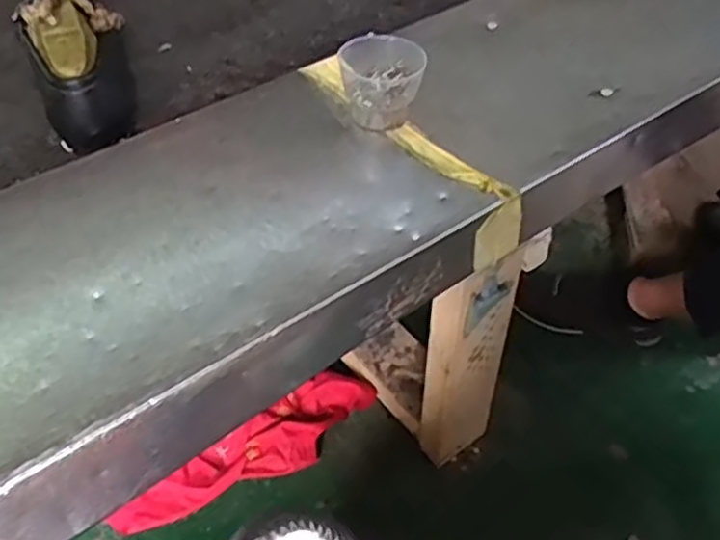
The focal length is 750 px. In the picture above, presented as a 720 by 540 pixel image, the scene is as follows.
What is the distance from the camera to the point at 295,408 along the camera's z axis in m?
1.151

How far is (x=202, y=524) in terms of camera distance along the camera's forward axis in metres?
1.082

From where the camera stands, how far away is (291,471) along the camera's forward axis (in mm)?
1123

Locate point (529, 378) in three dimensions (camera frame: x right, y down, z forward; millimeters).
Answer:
(270, 172, 1187)

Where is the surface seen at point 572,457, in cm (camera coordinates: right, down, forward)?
(31.8, 28.1, 112.2)

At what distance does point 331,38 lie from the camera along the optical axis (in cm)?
73.3

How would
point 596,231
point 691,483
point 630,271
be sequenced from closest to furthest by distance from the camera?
point 691,483
point 630,271
point 596,231

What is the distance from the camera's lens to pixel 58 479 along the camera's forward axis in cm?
38.0

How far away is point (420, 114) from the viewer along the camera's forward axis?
22.68 inches

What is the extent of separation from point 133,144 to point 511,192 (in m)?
0.278

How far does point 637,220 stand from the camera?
1360 mm

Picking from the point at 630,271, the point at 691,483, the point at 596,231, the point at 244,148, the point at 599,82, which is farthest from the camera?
the point at 596,231

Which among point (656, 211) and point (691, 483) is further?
point (656, 211)

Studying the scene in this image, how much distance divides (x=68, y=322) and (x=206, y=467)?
72.5cm

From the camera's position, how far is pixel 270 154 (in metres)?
0.544

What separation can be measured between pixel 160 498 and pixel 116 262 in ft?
2.326

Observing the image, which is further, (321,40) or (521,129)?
(321,40)

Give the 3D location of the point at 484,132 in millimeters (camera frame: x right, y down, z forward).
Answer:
(94, -104, 568)

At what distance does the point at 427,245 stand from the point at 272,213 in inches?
4.23

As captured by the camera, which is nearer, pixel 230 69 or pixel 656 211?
pixel 230 69

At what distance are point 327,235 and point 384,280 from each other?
4.9 cm

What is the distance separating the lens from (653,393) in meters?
1.192

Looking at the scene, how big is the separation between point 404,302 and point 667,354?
91.1cm
